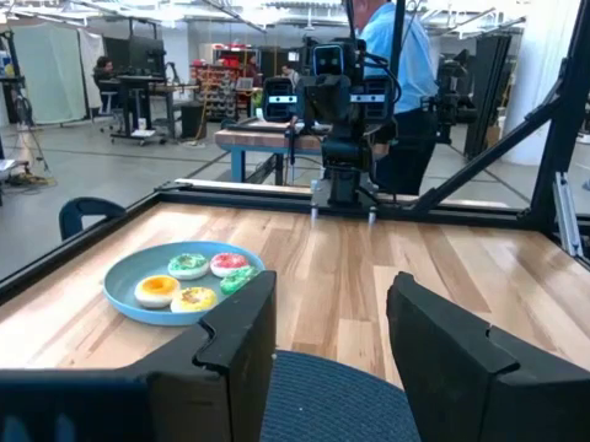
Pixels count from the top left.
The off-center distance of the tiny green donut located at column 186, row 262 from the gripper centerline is 163 mm left.
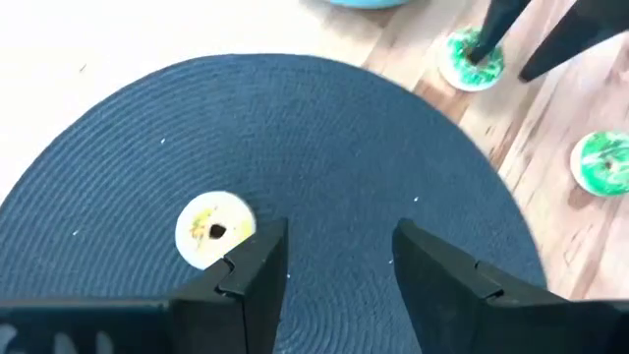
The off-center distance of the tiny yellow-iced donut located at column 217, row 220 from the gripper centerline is 75 mm left.
